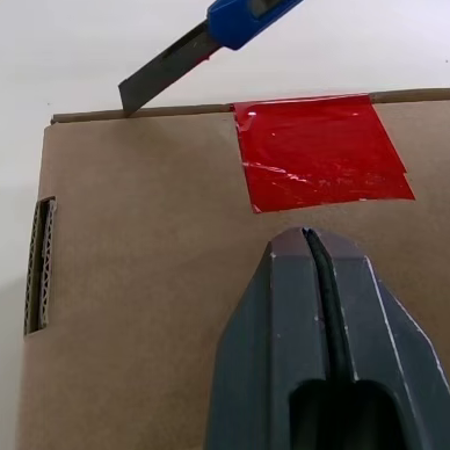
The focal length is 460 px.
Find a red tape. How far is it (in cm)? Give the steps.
Position in the image: (319, 150)
Edges: (243, 158), (392, 145)
Size in pixels = sqrt((392 - 243)^2 + (158 - 145)^2) = 150 px
Actual size: about 4.5 cm
Distance = focal length * actual size / size in pixels = 460 * 4.5 / 150 = 13.8 cm
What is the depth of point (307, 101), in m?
0.15
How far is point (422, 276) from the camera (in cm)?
10.9
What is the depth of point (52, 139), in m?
0.13
